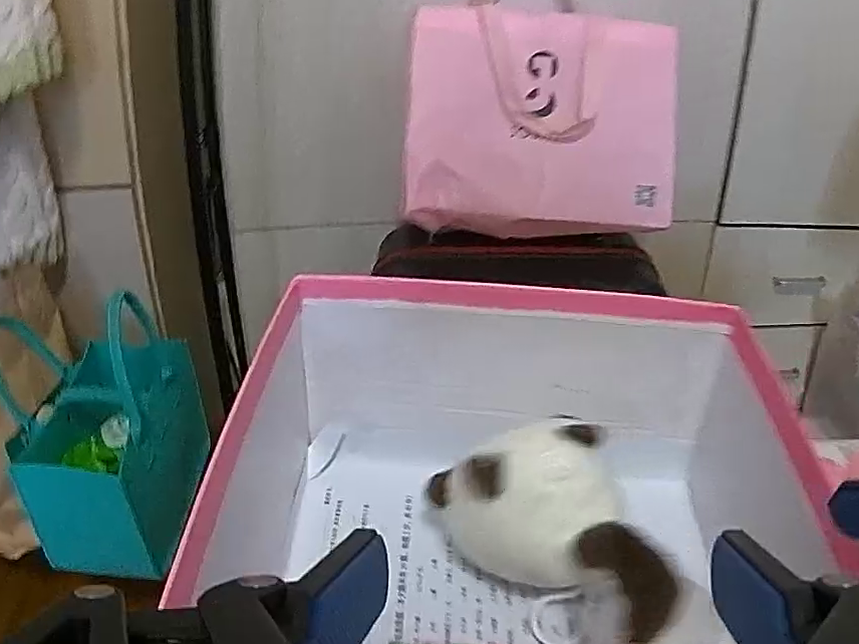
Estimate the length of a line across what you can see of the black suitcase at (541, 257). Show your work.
True size ~ 34.1 cm
Endpoints: (380, 246), (653, 265)
Size in pixels = sqrt((653 - 380)**2 + (265 - 246)**2) = 274 px
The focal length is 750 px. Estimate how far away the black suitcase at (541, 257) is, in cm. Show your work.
Distance from the camera = focal length * true size / size in pixels = 750 * 34.1 / 274 = 93.3 cm
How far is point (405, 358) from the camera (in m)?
0.342
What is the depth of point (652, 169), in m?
0.856
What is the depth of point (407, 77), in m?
0.877
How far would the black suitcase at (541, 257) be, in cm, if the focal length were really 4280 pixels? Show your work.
Distance from the camera = focal length * true size / size in pixels = 4280 * 34.1 / 274 = 532.7 cm
